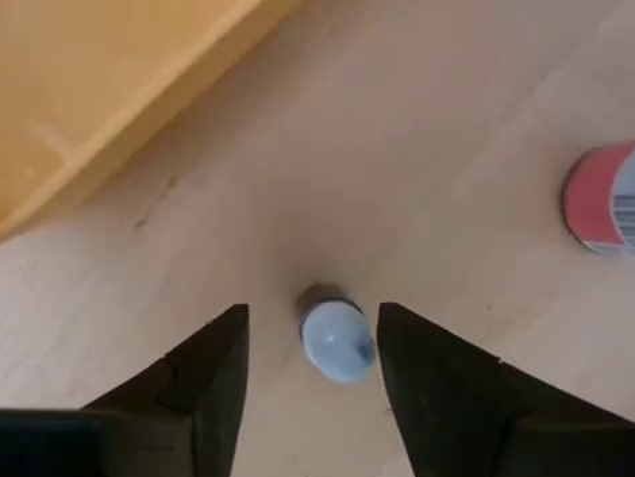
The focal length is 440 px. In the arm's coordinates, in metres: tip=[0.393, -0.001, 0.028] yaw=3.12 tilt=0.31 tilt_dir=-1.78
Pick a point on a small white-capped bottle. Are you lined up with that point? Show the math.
Small white-capped bottle: pixel (335, 337)
Going straight down, the gripper lands at: (297, 318)
Offset right in the image ≈ 0.008 m
Offset up in the image ≈ -0.003 m
Image right, in the arm's axes = (cos(yaw), sin(yaw)) = (cos(3.12), sin(3.12)) = (-1.000, 0.022)
Image up, in the arm's axes = (-sin(yaw), cos(yaw)) = (-0.022, -1.000)
Move = offset right × image right + offset up × image up = 0.008 × (-1.000, 0.022) + (-0.003) × (-0.022, -1.000) = (-0.008, 0.003) m
Target = tip + move = (0.393, -0.001) + (-0.008, 0.003) = (0.385, 0.002) m
Distance to move = √((-0.008)² + 0.003²) = 0.009 m
Lined up (within 0.02 m)? 0.009 < 0.02, so yes
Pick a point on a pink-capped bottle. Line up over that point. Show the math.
Pink-capped bottle: pixel (628, 196)
Going straight down, the gripper lands at: (297, 318)
Offset right in the image ≈ 0.089 m
Offset up in the image ≈ 0.032 m
Image right, in the arm's axes = (cos(yaw), sin(yaw)) = (cos(3.12), sin(3.12)) = (-1.000, 0.022)
Image up, in the arm's axes = (-sin(yaw), cos(yaw)) = (-0.022, -1.000)
Move = offset right × image right + offset up × image up = 0.089 × (-1.000, 0.022) + 0.032 × (-0.022, -1.000) = (-0.090, -0.030) m
Target = tip + move = (0.393, -0.001) + (-0.090, -0.030) = (0.303, -0.031) m
Distance to move = √((-0.090)² + (-0.030)²) = 0.095 m
Lined up to begin with (within 0.02 m)? 0.095 ≥ 0.02, so no
